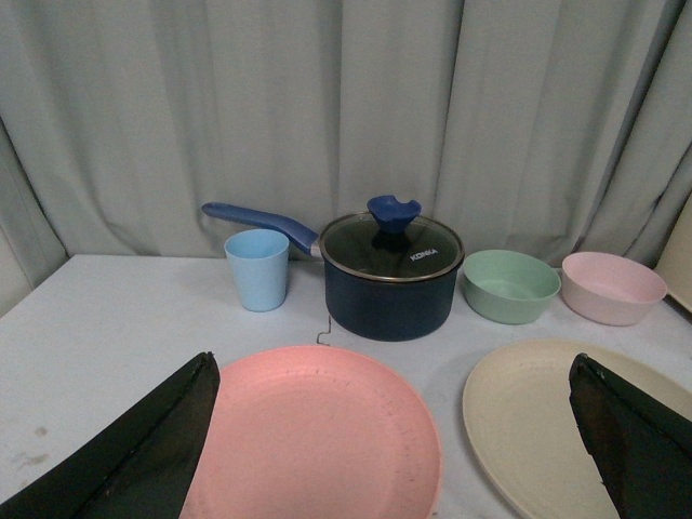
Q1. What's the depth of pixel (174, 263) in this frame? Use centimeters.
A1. ~64.9 cm.

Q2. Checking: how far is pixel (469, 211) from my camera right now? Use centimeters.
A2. ~58.4 cm.

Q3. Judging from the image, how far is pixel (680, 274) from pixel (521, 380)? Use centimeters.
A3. ~30.8 cm.

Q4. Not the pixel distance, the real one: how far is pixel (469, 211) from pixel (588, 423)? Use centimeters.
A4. ~51.7 cm.

